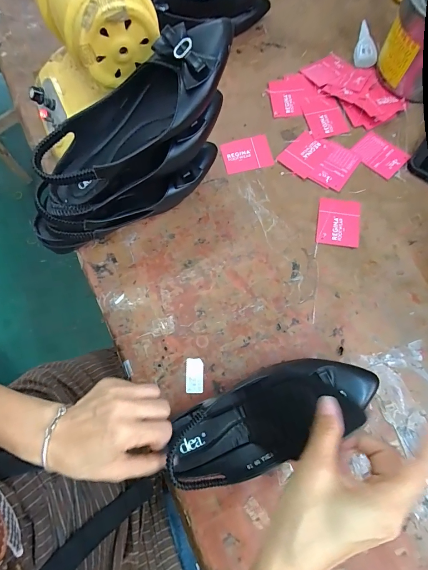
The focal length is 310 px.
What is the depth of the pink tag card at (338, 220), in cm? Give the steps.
Edges: (338, 199), (338, 246)
True size: about 6.4 cm
Apparent size = 246 - 199 = 47 px
Distance = focal length * true size / apparent size = 310 * 6.4 / 47 = 42.2 cm
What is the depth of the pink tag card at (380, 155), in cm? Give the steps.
Edges: (358, 140), (400, 168)
True size: about 7.5 cm
Apparent size = sqrt((400 - 358)^2 + (168 - 140)^2) = 50 px
Distance = focal length * true size / apparent size = 310 * 7.5 / 50 = 46.5 cm
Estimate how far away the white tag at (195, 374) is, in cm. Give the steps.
Edges: (194, 358), (194, 394)
True size: about 4.3 cm
Apparent size = 394 - 358 = 36 px
Distance = focal length * true size / apparent size = 310 * 4.3 / 36 = 37.0 cm
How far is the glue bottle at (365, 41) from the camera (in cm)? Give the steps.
Edges: (365, 19), (359, 68)
True size: about 8.0 cm
Apparent size = sqrt((365 - 359)^2 + (68 - 19)^2) = 49 px
Distance = focal length * true size / apparent size = 310 * 8.0 / 49 = 50.6 cm
